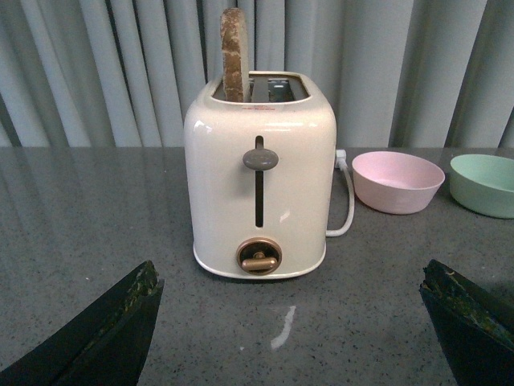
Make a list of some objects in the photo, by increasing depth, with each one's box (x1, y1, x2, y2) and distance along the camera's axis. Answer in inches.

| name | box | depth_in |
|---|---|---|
| cream toaster | [185, 72, 336, 279] | 9.3 |
| bread slice | [221, 8, 250, 102] | 11.1 |
| mint green bowl | [450, 154, 514, 219] | 18.4 |
| pink bowl | [352, 151, 445, 214] | 18.8 |

